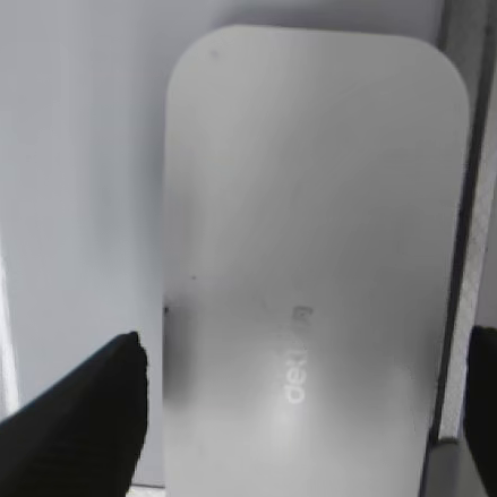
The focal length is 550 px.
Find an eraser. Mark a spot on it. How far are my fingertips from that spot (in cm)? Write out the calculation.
Where the fingertips would meet: pixel (304, 367), depth ≈ 12.1 cm
Eraser: pixel (314, 306), depth ≈ 12.5 cm
Forward = object depth - fingertip depth = 12.5 - 12.1 = 0.4 cm
Right of the fingertips ≈ 0.2 cm
Down from the fingertips ≈ -1.3 cm
Distance = √(forward² + right² + down²) = √(0.4² + 0.2² + (-1.3)²) = 1.4 cm
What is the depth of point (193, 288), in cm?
12.6
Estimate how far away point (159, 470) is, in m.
0.177
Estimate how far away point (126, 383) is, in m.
0.107
